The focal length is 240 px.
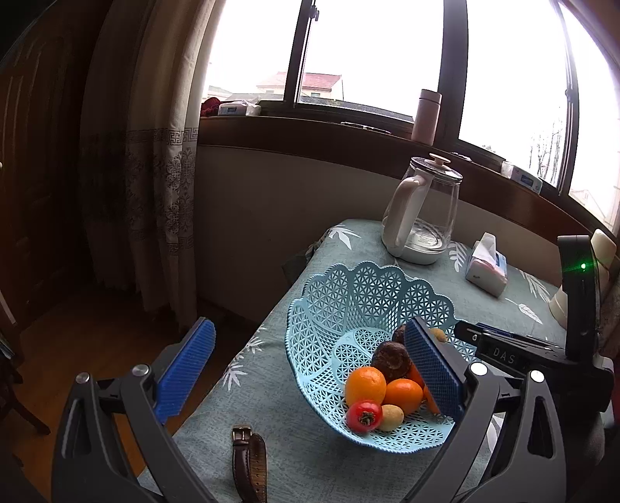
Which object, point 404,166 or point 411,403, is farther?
point 404,166

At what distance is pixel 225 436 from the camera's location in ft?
0.465

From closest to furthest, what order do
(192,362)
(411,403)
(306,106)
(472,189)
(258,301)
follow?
(192,362), (411,403), (472,189), (306,106), (258,301)

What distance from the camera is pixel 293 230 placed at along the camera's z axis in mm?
773

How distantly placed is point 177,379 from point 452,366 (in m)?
0.102

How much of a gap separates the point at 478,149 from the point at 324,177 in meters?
0.534

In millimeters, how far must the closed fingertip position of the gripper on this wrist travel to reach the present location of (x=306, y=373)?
85

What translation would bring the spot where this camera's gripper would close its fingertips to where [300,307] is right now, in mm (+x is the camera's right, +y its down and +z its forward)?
(-6, 16, 89)

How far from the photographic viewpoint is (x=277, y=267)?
0.858 meters

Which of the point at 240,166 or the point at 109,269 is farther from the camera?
the point at 109,269

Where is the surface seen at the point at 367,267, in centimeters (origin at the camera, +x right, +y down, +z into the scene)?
(7.1, 1.6, 28.0)

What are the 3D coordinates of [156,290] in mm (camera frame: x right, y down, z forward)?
(-731, 178, 976)

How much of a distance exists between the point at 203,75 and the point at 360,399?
2.993 ft

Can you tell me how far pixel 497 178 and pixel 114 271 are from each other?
177.0cm

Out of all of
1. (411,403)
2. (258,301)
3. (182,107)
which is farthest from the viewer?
(258,301)

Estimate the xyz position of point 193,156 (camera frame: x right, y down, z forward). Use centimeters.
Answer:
(-39.2, -33.7, 70.7)

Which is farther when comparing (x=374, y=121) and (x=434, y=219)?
(x=374, y=121)

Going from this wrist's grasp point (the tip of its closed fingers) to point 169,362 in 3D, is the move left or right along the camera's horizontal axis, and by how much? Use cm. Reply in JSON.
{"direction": "left", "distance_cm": 5.2}

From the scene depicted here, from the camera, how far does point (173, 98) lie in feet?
1.808

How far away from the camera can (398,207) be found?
1.172 ft

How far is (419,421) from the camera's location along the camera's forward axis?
0.163 metres

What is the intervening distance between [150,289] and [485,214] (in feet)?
4.455

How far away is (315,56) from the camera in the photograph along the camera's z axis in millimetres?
636

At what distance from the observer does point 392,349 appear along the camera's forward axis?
0.695 feet

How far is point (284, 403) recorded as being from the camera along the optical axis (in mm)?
179

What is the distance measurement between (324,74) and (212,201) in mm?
626

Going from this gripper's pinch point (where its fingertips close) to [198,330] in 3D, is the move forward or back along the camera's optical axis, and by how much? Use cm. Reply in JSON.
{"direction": "back", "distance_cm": 3.5}
